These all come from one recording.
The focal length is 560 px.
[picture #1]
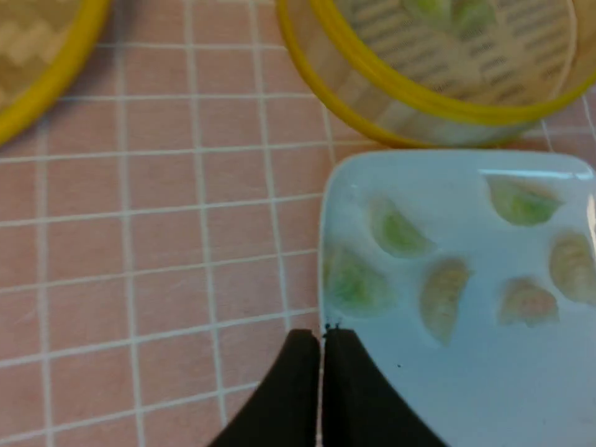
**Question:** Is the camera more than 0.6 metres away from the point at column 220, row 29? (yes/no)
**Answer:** No

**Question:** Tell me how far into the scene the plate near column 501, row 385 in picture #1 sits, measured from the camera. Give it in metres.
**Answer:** 0.39 metres

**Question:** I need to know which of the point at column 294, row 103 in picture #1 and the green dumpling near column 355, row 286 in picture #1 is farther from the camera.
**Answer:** The point at column 294, row 103 in picture #1

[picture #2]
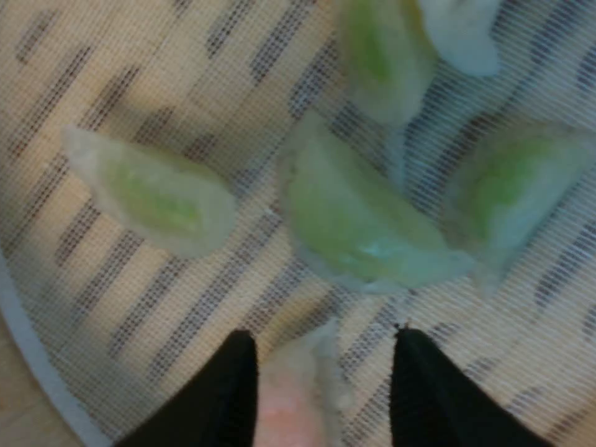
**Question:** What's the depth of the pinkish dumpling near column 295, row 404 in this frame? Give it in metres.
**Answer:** 0.15 metres

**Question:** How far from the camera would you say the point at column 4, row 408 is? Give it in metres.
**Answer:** 0.14 metres

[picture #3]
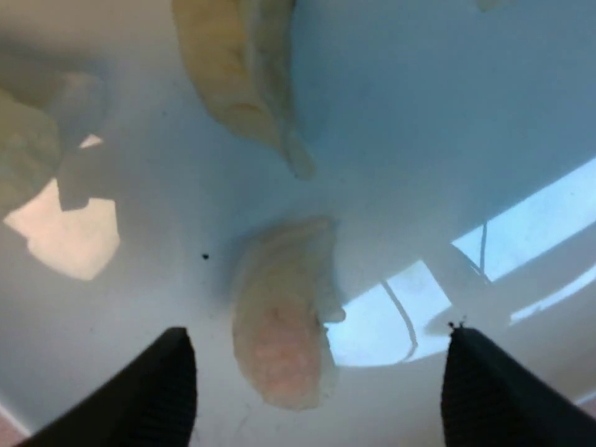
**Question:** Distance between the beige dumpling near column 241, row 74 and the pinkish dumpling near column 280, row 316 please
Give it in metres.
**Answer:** 0.06 metres

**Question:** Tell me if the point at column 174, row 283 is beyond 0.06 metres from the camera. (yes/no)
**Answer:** Yes

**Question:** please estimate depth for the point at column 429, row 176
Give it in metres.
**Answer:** 0.14 metres

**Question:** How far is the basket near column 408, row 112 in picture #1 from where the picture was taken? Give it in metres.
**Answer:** 0.37 metres

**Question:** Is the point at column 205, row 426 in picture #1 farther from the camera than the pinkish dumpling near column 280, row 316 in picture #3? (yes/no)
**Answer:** Yes

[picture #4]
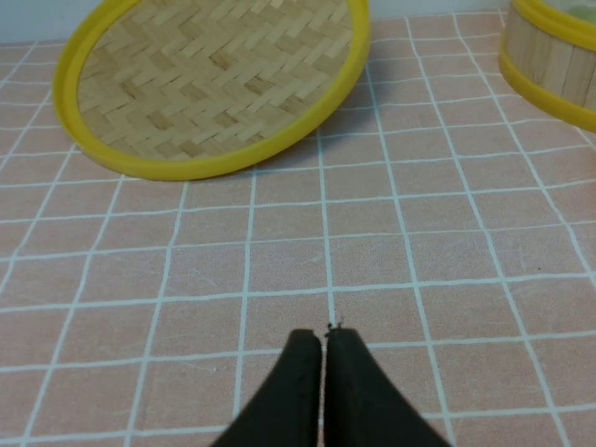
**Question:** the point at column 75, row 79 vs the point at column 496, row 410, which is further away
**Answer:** The point at column 75, row 79

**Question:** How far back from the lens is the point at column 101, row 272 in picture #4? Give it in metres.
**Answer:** 0.33 metres

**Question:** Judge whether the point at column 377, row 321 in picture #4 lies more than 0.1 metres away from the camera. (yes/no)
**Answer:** Yes

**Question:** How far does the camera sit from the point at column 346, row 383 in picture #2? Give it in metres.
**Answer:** 0.16 metres

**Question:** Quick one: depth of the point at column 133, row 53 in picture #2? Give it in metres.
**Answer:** 0.16 metres

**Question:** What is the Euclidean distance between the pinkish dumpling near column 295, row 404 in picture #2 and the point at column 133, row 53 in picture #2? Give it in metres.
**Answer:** 0.11 metres

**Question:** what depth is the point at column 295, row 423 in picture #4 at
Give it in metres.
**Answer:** 0.08 metres

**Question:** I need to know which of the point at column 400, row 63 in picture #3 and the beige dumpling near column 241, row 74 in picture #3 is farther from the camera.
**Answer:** The point at column 400, row 63 in picture #3

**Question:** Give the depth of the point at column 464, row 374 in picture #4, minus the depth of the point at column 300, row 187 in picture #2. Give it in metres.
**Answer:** 0.13 metres

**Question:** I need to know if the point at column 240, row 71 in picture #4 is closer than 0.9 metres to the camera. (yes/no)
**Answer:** Yes

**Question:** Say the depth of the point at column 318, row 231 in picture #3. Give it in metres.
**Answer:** 0.14 metres

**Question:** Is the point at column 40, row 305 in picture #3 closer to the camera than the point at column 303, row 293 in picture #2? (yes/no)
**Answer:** Yes

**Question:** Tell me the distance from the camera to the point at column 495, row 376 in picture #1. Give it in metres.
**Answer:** 0.39 metres

